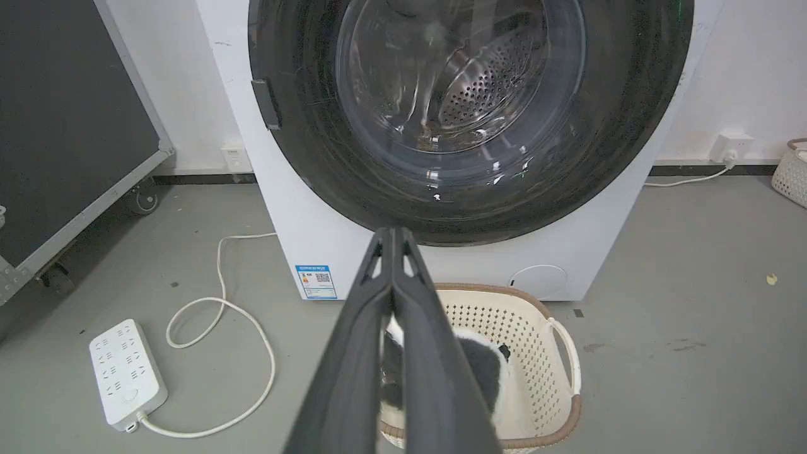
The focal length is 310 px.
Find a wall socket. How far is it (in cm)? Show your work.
Location: (732, 140)
Edges: (723, 163), (739, 131)
Span in the image = sqrt((739 - 723)^2 + (163 - 131)^2) = 36 px
Physical span: about 11.3 cm
Depth = focal length * physical span / span in the image = 310 * 11.3 / 36 = 97.3 cm
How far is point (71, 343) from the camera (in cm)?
66.4
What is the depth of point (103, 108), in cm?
81.6
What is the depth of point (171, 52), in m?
0.883
